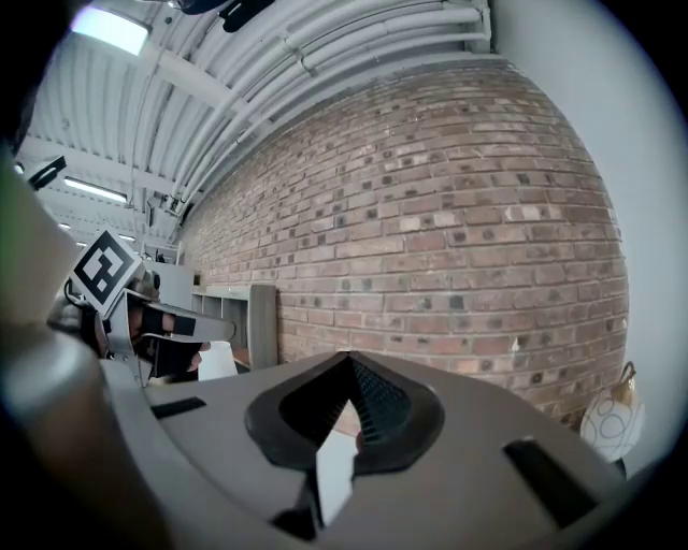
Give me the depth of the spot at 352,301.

516 mm.

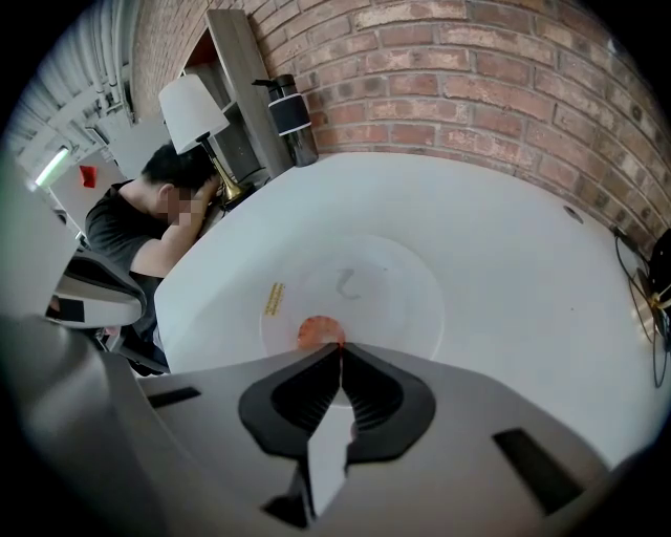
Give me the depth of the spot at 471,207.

175 mm.

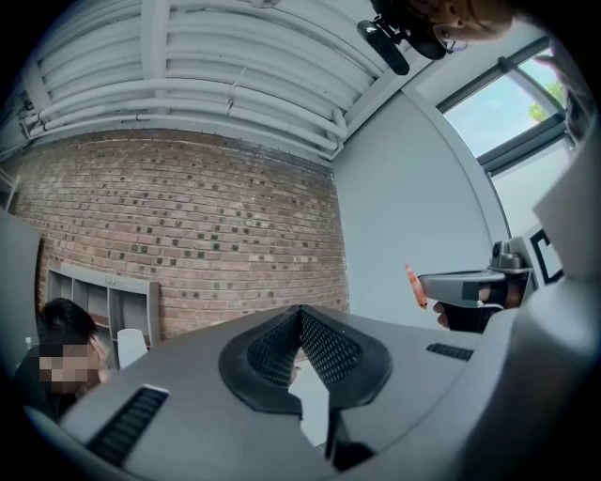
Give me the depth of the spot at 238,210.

909 mm.

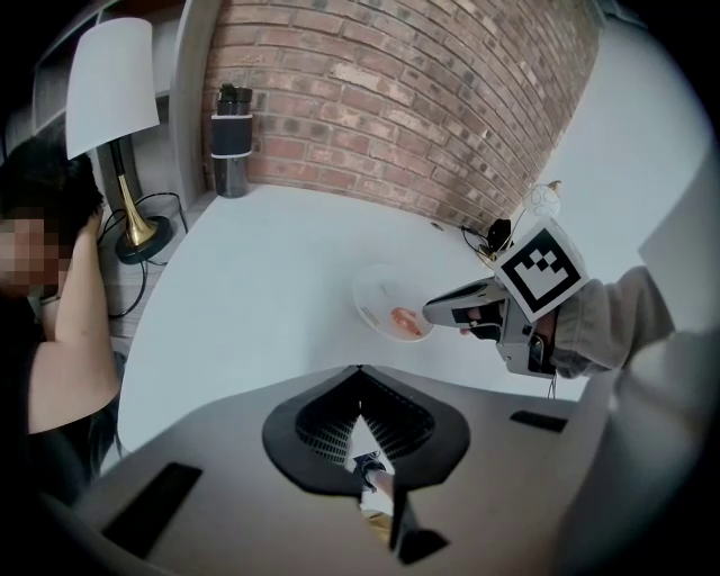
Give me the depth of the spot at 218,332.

156 mm.

